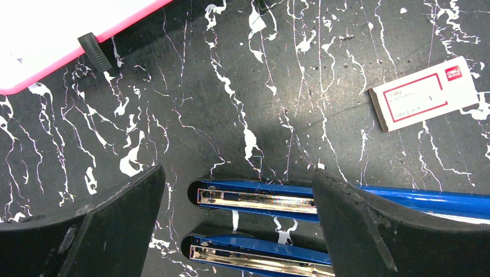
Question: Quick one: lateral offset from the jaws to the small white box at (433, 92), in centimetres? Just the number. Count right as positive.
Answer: 15.4

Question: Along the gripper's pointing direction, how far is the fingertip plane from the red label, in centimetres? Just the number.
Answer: 8.1

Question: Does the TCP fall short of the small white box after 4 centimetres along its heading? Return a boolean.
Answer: true

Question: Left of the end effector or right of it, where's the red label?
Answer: right

